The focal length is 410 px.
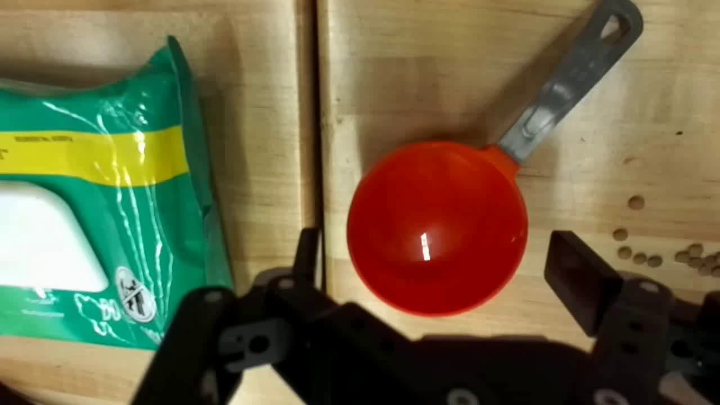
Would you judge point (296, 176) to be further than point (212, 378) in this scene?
Yes

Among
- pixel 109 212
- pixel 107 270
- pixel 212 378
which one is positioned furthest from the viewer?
pixel 107 270

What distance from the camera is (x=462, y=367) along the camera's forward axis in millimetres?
79

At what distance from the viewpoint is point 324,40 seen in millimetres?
188

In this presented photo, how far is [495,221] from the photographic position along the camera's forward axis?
177mm

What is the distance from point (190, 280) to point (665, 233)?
0.23 metres

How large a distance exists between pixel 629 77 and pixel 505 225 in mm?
80

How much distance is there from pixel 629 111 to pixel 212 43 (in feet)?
0.62

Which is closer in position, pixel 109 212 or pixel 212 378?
pixel 212 378

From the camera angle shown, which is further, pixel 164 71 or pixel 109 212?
pixel 109 212

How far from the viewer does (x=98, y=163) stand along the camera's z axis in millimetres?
173

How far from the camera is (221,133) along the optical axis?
214 millimetres

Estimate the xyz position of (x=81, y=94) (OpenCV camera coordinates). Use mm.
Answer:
(-110, -42, 162)

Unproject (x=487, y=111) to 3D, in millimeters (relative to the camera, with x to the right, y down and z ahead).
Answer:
(57, -41, 186)

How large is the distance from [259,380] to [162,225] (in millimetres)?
149

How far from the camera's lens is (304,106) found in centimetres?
20.2

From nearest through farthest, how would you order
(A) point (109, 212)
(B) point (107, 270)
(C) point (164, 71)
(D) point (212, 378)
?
(D) point (212, 378)
(C) point (164, 71)
(A) point (109, 212)
(B) point (107, 270)

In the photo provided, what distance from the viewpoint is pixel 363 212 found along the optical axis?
0.17m

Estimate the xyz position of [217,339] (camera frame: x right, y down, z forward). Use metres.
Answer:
(-0.033, 0.031, 0.095)

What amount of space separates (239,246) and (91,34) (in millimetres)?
131

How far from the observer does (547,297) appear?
217 millimetres

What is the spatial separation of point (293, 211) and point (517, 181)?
116 mm

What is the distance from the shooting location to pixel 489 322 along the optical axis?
230mm
